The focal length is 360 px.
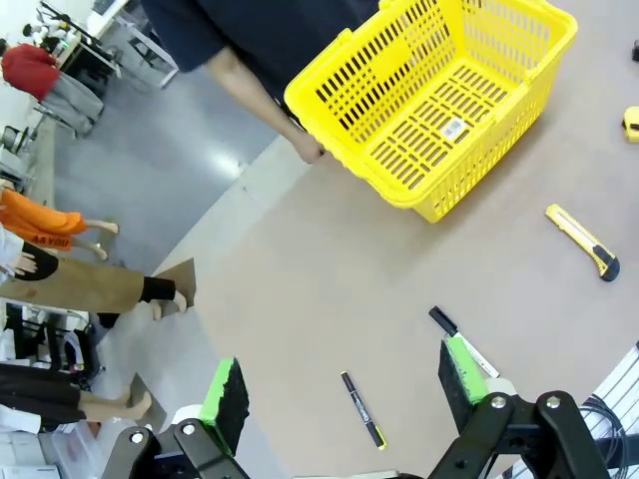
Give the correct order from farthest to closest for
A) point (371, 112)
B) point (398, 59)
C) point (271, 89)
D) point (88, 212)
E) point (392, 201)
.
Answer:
point (88, 212) → point (271, 89) → point (371, 112) → point (398, 59) → point (392, 201)

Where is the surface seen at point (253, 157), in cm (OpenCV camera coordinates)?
(-36.8, -49.0, 201.7)

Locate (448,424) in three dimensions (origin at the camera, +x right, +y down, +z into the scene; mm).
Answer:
(182, 252, 435)

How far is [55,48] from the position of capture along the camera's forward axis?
316.1 cm

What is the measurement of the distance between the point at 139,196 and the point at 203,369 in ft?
4.80

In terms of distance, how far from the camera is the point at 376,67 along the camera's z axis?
0.51 m

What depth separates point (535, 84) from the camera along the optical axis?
13.26 inches

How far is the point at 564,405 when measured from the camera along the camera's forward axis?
0.08 meters

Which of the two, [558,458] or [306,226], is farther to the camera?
[306,226]

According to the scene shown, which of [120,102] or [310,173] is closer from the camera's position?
[310,173]

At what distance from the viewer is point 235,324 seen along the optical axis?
642 millimetres

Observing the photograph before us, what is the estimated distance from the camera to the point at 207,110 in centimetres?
238.0

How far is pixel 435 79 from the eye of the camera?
1.884 ft

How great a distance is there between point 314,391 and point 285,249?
248mm

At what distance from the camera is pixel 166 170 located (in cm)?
238.5

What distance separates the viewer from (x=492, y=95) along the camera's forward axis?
1.723ft

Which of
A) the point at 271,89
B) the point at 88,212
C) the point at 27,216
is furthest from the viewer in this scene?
the point at 88,212

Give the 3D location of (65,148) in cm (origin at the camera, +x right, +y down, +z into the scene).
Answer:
(-311.3, -116.7, 360.5)

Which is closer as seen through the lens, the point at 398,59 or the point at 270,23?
the point at 398,59

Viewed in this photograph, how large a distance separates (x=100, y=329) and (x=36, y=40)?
366.6cm

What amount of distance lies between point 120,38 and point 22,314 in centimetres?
364.0

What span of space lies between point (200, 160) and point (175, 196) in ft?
0.95

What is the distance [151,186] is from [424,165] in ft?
7.66
